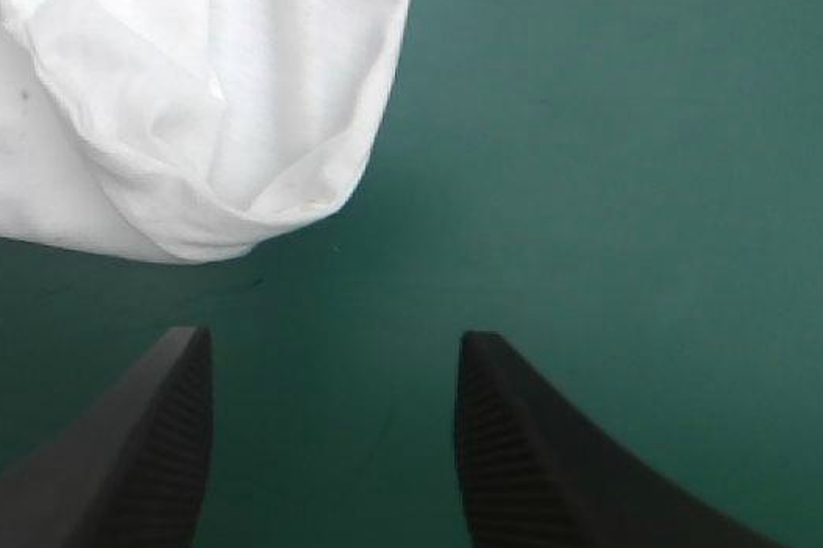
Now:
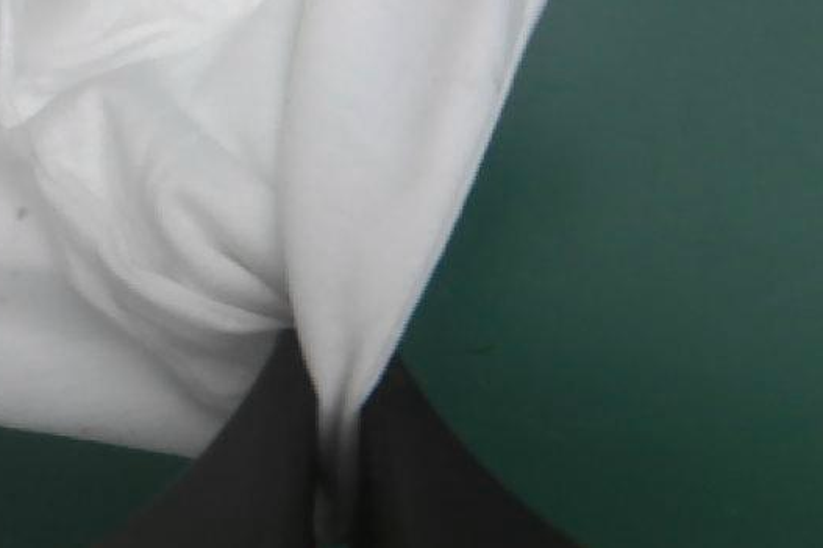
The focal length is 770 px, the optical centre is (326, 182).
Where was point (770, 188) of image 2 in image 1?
[601, 54]
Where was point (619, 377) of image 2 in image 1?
[464, 248]
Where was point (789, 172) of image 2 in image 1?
[618, 38]
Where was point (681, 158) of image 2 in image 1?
[521, 23]
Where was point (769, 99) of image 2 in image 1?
out of view
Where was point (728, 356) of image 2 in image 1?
[565, 224]
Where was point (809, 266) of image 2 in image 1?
[637, 131]
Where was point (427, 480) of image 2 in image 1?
on the gripper
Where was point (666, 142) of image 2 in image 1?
[506, 7]
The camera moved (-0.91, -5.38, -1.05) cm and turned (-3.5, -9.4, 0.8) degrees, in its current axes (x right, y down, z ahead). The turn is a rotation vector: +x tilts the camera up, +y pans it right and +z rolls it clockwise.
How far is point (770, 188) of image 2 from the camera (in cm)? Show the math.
Same point in image 1: (601, 54)
Lens distortion: small
Corrected for the turn = (601, 54) rotated by (3.5, 9.4, -0.8) degrees = (756, -12)
Disparity in y = -12 - 188 = -200 px
Pixels from centre = -12 - 182 = -194 px
Depth = (focal length * move down - pixels from centre * move ahead) / disparity = (770 * (-5.38) - (-194) * (-1.05)) / (-200) = (-4142.6 - 203.7) / (-200) = -4346.3 / (-200) = 21.7 cm
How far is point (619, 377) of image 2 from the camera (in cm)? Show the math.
Same point in image 1: (464, 248)
Lens distortion: small
Corrected for the turn = (464, 248) rotated by (3.5, 9.4, -0.8) degrees = (600, 200)
Disparity in y = 200 - 377 = -177 px
Pixels from centre = 200 - 182 = 18 px
Depth = (focal length * move down - pixels from centre * move ahead) / disparity = (770 * (-5.38) - 18 * (-1.05)) / (-177) = (-4142.6 - (-18.9)) / (-177) = -4123.7 / (-177) = 23.3 cm
